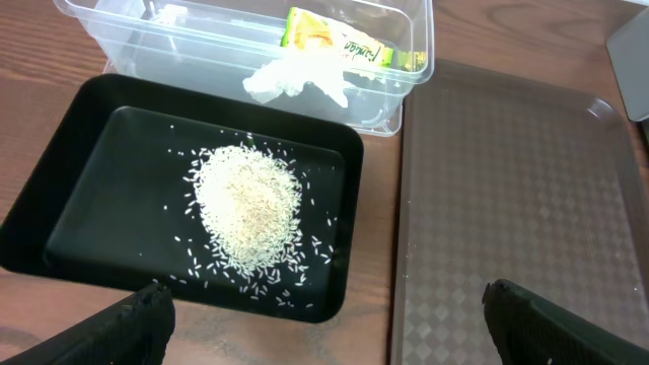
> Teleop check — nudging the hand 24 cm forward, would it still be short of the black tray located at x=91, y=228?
nope
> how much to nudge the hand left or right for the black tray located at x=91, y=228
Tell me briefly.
It's 21.1 cm to the left.
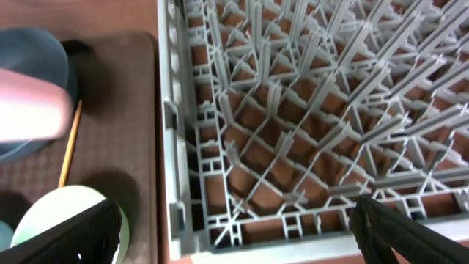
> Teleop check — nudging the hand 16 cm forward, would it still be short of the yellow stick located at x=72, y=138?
yep
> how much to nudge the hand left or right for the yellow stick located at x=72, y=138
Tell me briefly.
It's 22.6 cm to the left.
